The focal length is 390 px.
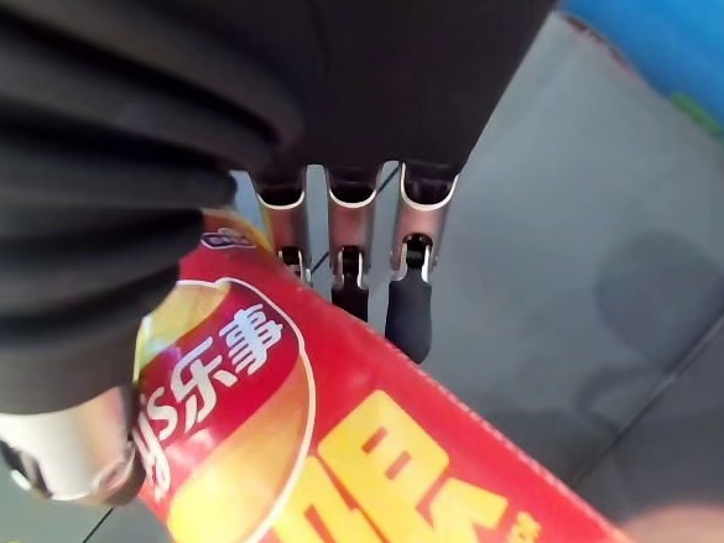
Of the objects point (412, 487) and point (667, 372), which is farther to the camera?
point (667, 372)

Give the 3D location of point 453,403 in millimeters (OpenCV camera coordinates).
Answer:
(19, 27, 79)

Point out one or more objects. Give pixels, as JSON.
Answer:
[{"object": "red can", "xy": [329, 479]}]

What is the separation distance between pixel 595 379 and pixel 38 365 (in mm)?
275

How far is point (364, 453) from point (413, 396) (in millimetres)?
15

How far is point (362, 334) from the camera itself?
8.5 centimetres

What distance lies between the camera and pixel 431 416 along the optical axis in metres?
0.073

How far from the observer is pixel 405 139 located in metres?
0.082

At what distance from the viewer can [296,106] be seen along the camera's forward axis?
6.7 centimetres

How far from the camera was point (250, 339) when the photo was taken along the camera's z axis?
81mm

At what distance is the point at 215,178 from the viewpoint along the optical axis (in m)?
0.062

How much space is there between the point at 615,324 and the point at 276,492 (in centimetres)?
24.7

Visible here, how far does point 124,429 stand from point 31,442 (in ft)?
0.049

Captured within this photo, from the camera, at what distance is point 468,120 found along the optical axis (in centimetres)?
7.7

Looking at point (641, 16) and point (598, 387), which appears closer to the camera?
point (641, 16)

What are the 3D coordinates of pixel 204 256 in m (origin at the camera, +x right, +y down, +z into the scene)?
(-0.039, -0.004, 0.096)

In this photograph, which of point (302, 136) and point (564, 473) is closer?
point (302, 136)

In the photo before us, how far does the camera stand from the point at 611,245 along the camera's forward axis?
24.8 cm
